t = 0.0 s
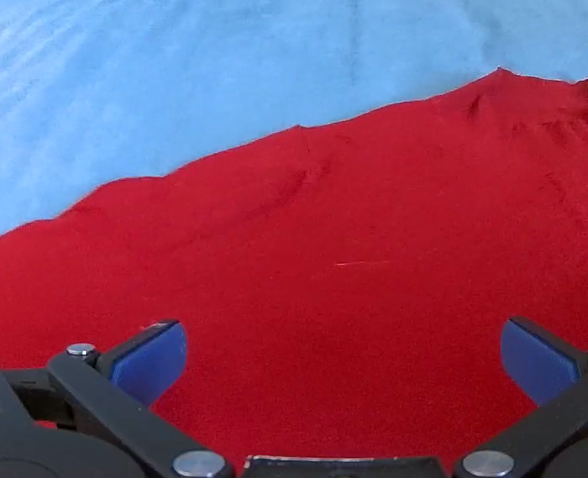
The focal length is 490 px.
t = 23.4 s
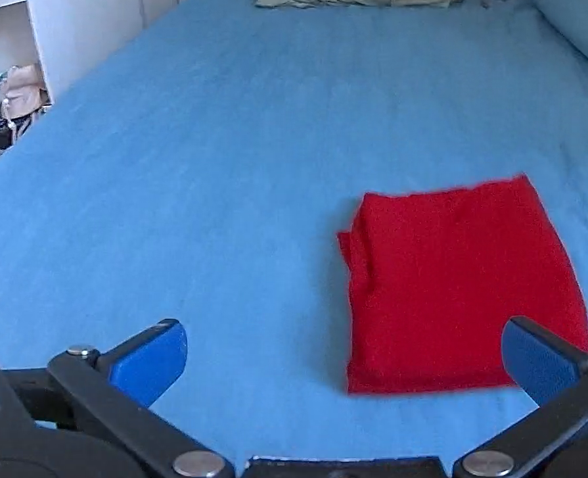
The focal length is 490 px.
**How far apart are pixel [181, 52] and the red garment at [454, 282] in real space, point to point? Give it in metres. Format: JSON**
{"answer_m": 0.881}

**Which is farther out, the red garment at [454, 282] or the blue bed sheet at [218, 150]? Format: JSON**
{"answer": "blue bed sheet"}

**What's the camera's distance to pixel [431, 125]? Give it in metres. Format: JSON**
{"answer_m": 0.725}

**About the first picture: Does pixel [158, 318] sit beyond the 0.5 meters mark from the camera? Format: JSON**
{"answer": false}

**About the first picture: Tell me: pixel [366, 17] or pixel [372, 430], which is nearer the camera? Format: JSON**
{"answer": "pixel [372, 430]"}

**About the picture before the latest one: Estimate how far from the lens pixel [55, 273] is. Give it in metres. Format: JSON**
{"answer_m": 0.229}

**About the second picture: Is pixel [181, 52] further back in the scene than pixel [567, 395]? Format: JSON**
{"answer": true}

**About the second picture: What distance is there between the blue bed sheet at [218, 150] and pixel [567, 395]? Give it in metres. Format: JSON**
{"answer_m": 0.669}

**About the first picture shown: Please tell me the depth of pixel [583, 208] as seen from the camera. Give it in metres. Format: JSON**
{"answer_m": 0.233}

